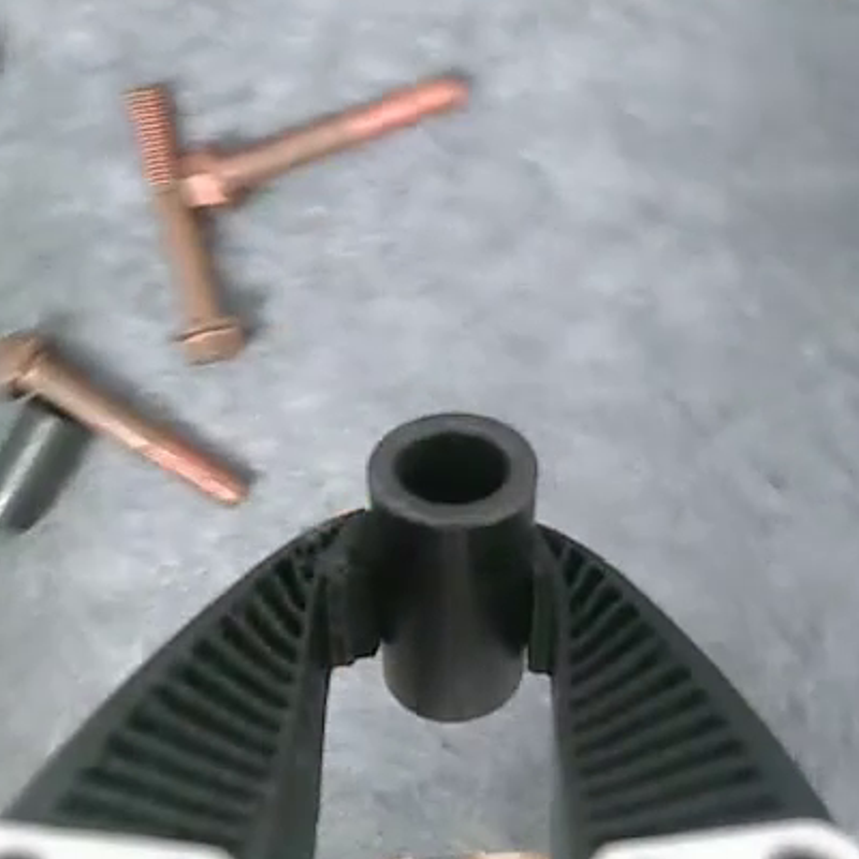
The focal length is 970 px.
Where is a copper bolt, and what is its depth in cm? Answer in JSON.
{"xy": [24, 366], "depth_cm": 25.5}
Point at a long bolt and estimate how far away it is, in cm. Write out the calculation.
Location: (215, 179)
Opposite edges: (183, 187), (466, 98)
Apparent span = √((466 - 183)² + (187 - 98)²) = 297 px
True span ≈ 7.7 cm
Depth = focal length · true span / apparent span = 970 · 7.7 / 297 = 25.1 cm
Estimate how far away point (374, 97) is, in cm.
26.1
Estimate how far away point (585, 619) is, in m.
0.11
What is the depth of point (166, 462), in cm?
26.3
